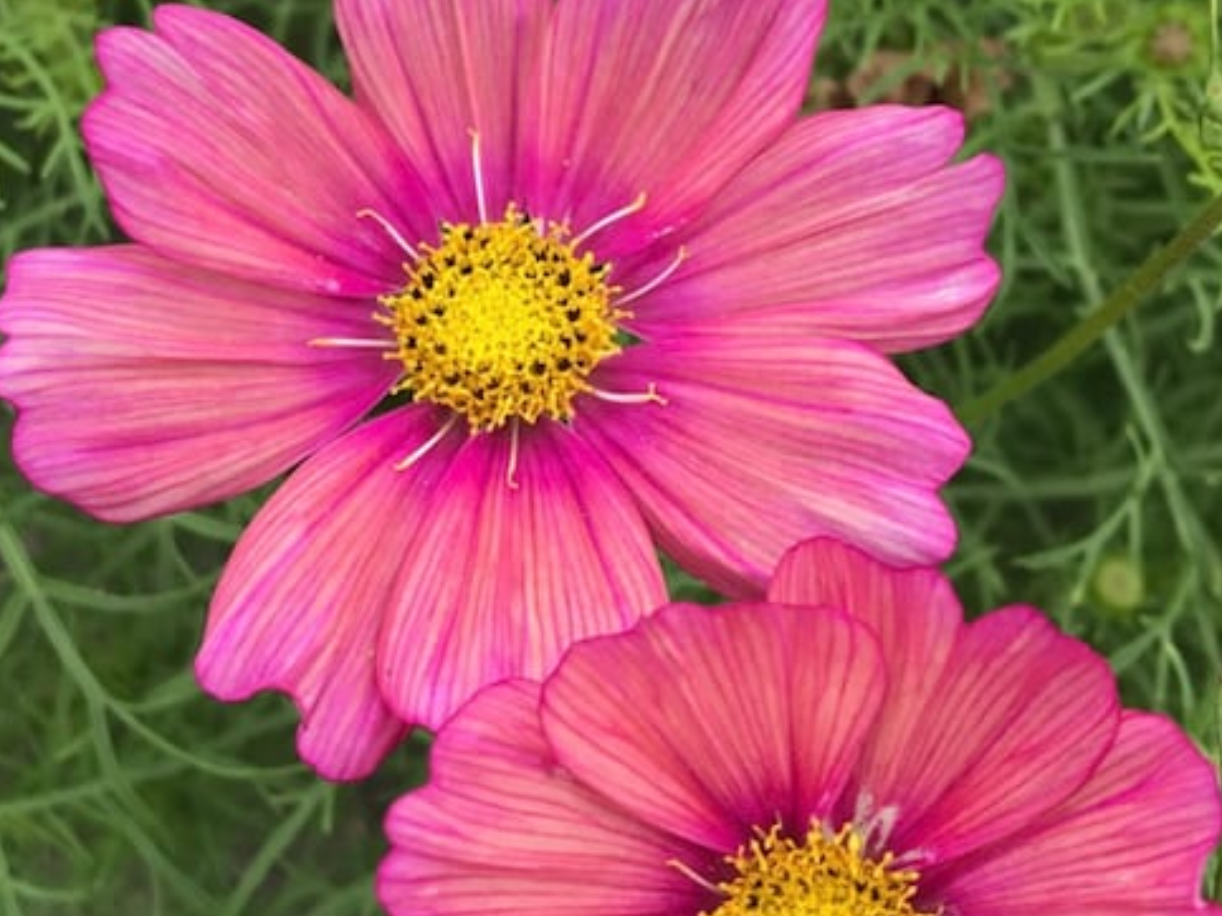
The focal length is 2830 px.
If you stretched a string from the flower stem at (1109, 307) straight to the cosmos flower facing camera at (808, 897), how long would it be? 5.9 centimetres.
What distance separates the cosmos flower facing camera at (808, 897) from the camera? 23.8 centimetres.
